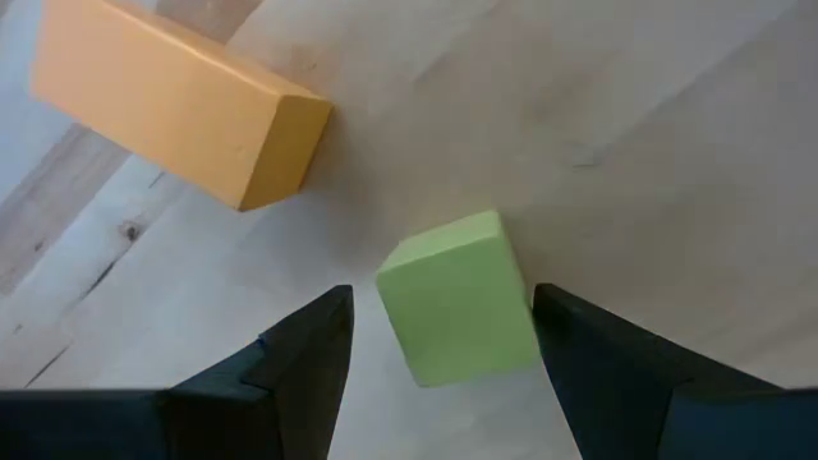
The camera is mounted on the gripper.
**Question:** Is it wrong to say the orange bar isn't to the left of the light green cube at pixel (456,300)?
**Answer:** yes

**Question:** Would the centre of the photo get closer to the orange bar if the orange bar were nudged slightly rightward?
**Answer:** yes

